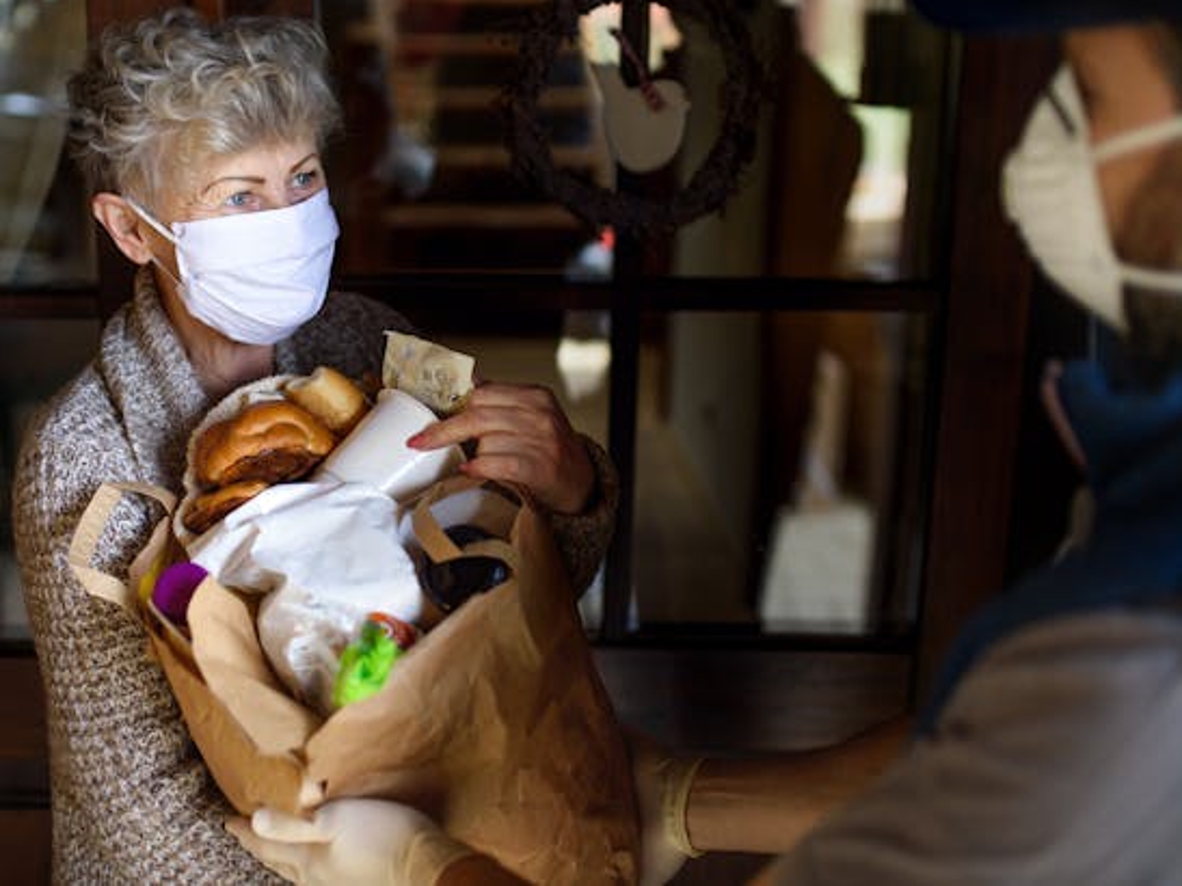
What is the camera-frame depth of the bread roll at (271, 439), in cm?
125.0
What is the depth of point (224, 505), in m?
1.212
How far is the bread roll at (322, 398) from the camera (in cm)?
131.7
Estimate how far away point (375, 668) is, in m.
1.091
